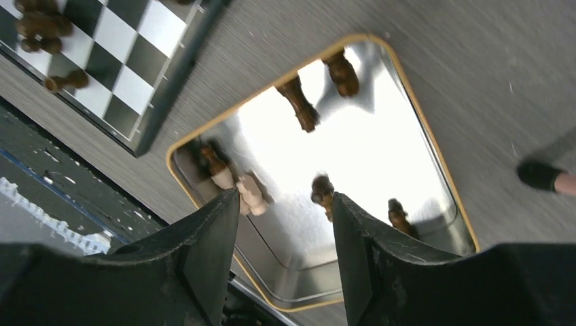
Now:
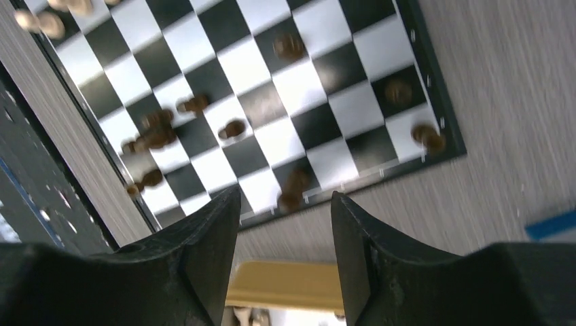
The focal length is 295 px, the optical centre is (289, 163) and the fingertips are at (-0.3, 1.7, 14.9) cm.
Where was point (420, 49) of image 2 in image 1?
out of view
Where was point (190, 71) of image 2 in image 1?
out of view
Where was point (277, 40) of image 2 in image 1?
out of view
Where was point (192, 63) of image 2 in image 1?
out of view
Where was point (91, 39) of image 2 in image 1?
out of view
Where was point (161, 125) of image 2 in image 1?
[42, 11]
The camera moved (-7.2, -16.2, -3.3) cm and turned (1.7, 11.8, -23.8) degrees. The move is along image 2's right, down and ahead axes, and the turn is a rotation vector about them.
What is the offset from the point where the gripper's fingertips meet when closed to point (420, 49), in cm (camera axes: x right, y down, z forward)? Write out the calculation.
Match in image 1: out of view, so can't triangulate
Depth: about 19.6 cm
Right of the camera: about 8.8 cm
Down from the camera: about -7.7 cm
Offset = (right, down, depth) - fingertips = (8.8, -7.7, 19.6) - (-0.3, 1.7, 14.9) = (9.1, -9.4, 4.7) cm
Between the fingers? no
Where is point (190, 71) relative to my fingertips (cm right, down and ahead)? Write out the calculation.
Match in image 1: out of view, so can't triangulate
Depth: about 22.7 cm
Right of the camera = (x - centre x) * depth / focal length = (190 - 289) * 22.7 / 295 = -7.6 cm
Down from the camera = (y - centre y) * depth / focal length = (71 - 163) * 22.7 / 295 = -7.1 cm
Offset = (right, down, depth) - fingertips = (-7.6, -7.1, 22.7) - (-0.3, 1.7, 14.9) = (-7.3, -8.8, 7.8) cm
Between the fingers? no
